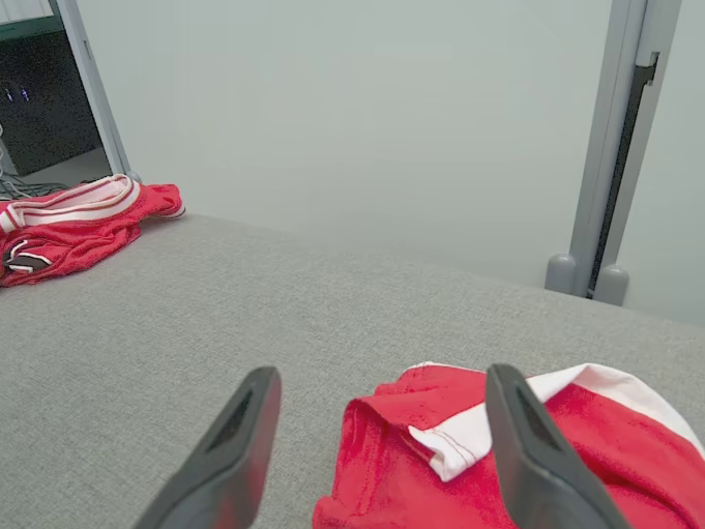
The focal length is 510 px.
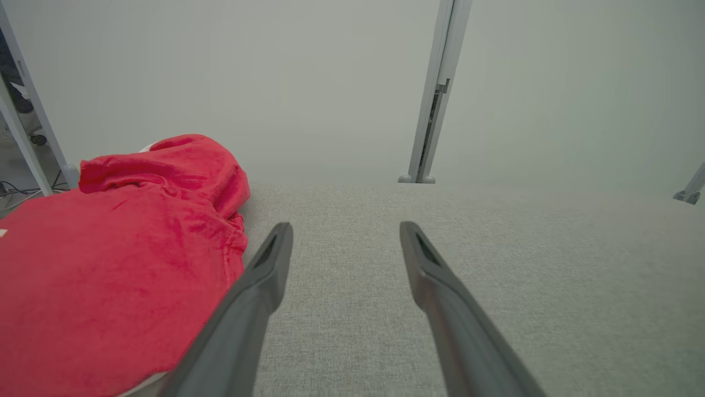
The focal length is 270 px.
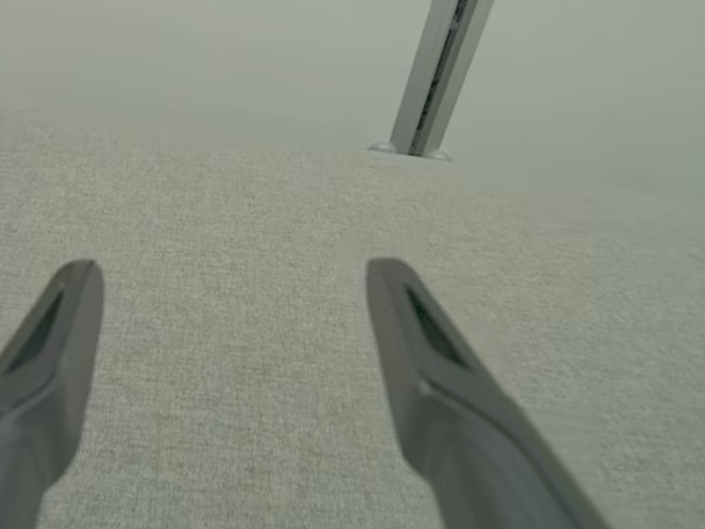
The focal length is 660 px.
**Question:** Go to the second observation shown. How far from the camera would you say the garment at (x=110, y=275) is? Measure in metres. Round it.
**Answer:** ~0.18 m

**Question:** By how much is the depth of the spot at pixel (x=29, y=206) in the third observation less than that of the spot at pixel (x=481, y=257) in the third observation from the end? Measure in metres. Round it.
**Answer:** 0.52 m

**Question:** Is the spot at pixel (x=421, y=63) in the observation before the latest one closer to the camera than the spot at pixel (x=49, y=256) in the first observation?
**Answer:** nope

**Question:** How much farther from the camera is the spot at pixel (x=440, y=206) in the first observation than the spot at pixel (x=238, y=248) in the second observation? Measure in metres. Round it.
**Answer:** 0.59 m

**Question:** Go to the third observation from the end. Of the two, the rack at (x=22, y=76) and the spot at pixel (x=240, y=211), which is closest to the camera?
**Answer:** the spot at pixel (x=240, y=211)

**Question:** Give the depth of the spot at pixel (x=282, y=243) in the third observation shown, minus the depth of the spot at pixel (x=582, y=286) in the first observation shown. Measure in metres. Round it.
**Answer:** -0.41 m

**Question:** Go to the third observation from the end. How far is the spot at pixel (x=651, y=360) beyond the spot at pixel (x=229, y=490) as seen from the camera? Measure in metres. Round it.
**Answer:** ~0.26 m

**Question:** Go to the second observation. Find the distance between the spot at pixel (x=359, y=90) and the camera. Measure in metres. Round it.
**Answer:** ~0.68 m

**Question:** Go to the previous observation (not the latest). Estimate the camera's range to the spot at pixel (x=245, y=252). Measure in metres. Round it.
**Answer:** ~0.27 m

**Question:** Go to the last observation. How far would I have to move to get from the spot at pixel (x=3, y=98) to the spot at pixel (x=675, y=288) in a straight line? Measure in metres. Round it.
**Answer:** ~0.72 m

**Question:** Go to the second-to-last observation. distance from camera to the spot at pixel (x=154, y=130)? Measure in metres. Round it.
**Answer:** ~0.70 m

